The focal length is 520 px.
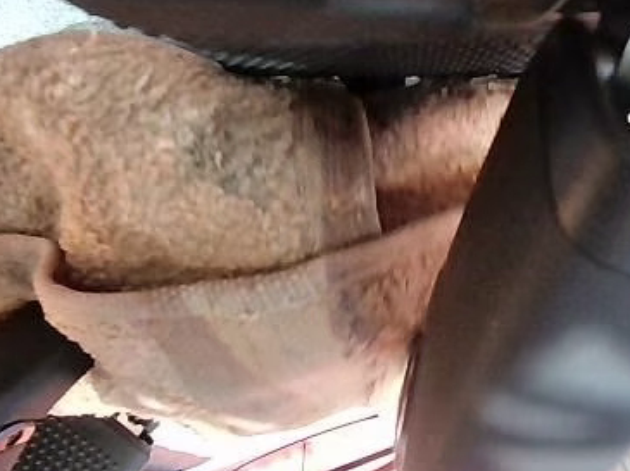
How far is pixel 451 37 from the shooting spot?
0.190ft

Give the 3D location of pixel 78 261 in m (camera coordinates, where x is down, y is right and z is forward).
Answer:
(0.004, -0.037, 0.093)

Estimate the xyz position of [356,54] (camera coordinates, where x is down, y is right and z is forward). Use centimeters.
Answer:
(-2.5, 0.6, 7.1)

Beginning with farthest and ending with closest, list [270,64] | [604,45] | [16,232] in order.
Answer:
[16,232] > [270,64] > [604,45]

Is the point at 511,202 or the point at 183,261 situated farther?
the point at 183,261

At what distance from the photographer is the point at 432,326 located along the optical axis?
0.257 ft

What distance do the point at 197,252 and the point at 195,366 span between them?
0.024m

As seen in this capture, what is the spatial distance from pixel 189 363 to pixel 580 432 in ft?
0.212

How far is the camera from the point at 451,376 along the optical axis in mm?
74

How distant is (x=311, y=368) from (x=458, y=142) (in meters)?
0.047

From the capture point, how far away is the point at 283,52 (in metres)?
0.070

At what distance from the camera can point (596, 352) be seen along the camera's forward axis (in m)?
0.056

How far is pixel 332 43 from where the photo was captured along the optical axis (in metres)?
0.062

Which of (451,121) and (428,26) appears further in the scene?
(451,121)

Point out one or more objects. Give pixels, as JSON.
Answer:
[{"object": "cloth", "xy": [133, 188]}]

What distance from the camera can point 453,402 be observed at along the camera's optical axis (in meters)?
0.076

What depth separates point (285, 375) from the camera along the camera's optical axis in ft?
0.320
